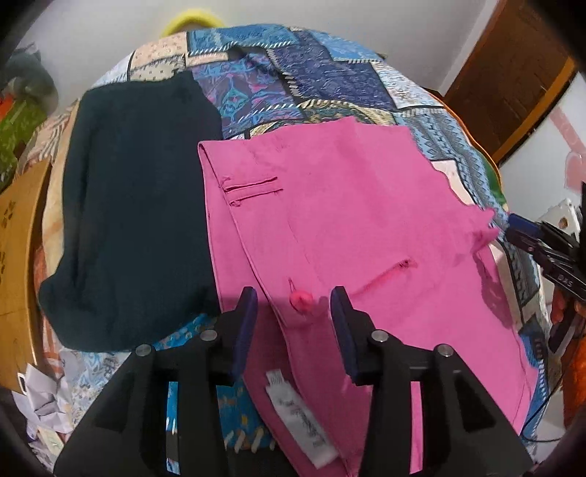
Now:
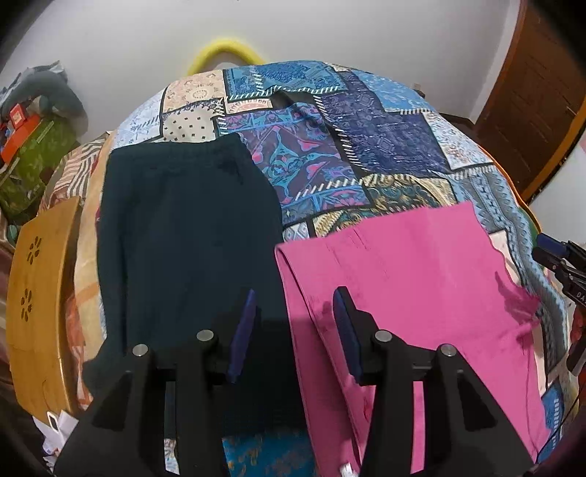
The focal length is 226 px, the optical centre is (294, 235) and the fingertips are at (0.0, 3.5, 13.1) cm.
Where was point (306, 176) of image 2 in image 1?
[250, 106]
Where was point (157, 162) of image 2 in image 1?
[121, 96]
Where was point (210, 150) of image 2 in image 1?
[167, 84]
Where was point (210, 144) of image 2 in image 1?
[167, 81]
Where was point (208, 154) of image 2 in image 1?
[165, 86]
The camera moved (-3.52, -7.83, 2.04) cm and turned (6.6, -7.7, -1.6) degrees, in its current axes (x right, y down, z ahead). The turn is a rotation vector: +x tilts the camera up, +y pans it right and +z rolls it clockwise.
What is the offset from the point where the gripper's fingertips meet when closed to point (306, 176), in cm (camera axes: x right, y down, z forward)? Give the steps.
Same point in image 1: (250, 106)
Lens distortion: too large to triangulate
Estimated depth ≈ 29.8 cm
Right of the camera ≈ 1.6 cm
Down from the camera ≈ -8.1 cm
Offset = (right, down, depth) - fingertips = (1.6, -8.1, 29.8) - (0.0, 3.5, 13.1) = (1.6, -11.6, 16.7) cm
If I closed now, would that point be between the fingertips? no
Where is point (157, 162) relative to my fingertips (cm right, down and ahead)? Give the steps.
Same point in image 1: (121, 96)
Lens distortion: too large to triangulate
Estimated depth ≈ 20.3 cm
Right of the camera ≈ -14.8 cm
Down from the camera ≈ -7.9 cm
Offset = (right, down, depth) - fingertips = (-14.8, -7.9, 20.3) - (0.0, 3.5, 13.1) = (-14.8, -11.4, 7.2) cm
If I closed now, would that point be between the fingertips? no
